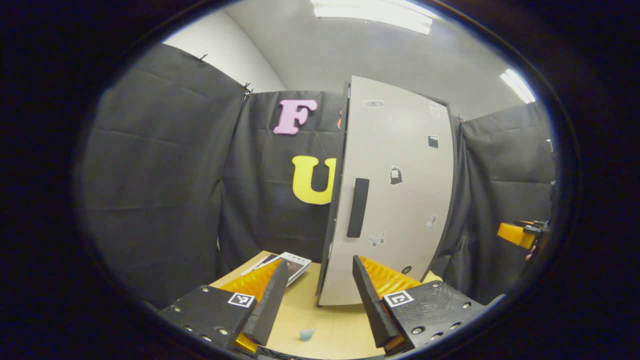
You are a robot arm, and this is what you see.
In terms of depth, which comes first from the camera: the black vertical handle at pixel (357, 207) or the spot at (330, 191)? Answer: I'd say the black vertical handle at pixel (357, 207).
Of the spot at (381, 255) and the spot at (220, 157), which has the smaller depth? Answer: The spot at (381, 255) is closer.
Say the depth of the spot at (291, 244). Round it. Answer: The spot at (291, 244) sits about 89 cm away.
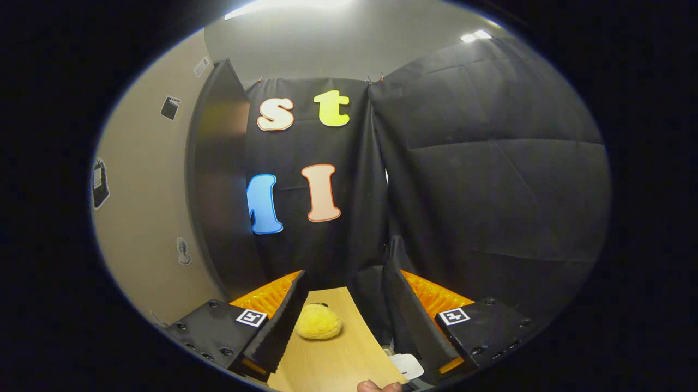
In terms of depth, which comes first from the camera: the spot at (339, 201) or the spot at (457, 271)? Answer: I'd say the spot at (457, 271).
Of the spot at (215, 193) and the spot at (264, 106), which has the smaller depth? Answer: The spot at (215, 193) is closer.
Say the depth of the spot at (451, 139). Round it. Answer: The spot at (451, 139) sits about 48 cm away.
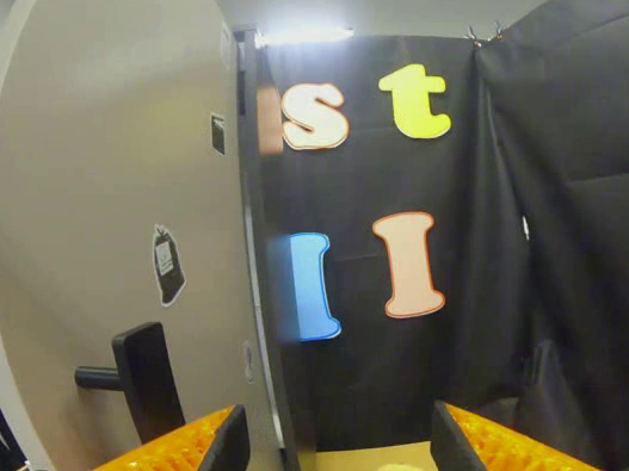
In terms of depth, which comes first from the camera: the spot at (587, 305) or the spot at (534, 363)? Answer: I'd say the spot at (587, 305).
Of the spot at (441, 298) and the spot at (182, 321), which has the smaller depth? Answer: The spot at (182, 321) is closer.
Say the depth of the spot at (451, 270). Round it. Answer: The spot at (451, 270) sits about 99 cm away.
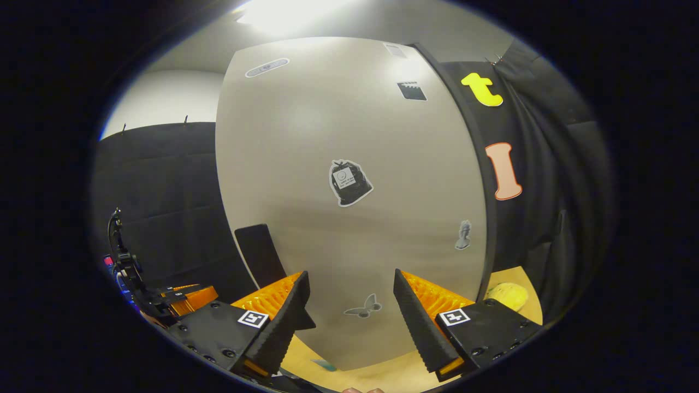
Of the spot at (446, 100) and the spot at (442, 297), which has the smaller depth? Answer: The spot at (442, 297) is closer.
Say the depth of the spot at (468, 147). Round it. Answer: The spot at (468, 147) sits about 23 cm away.
